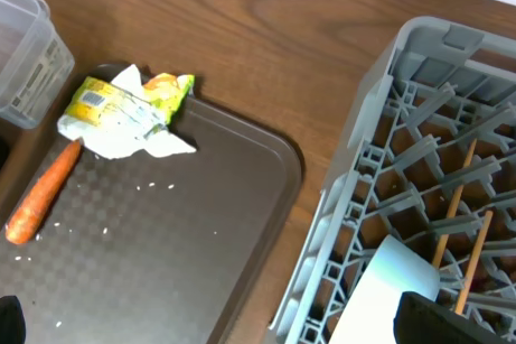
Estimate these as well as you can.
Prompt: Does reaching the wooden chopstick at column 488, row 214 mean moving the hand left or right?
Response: The answer is right.

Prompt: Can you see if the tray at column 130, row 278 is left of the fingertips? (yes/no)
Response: Yes.

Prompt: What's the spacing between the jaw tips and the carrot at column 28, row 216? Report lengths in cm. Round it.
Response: That's about 37 centimetres.

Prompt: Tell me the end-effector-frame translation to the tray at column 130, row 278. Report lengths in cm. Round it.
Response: It's 9 centimetres left, 18 centimetres down and 25 centimetres forward.

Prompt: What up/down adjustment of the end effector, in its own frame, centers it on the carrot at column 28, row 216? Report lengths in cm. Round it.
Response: Move the gripper 12 centimetres down.

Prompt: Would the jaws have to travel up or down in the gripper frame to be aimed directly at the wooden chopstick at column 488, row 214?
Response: The gripper should go down.

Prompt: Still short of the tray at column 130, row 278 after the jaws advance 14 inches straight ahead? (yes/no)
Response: No.

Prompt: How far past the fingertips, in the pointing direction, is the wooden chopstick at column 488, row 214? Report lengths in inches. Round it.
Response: 10 inches forward.

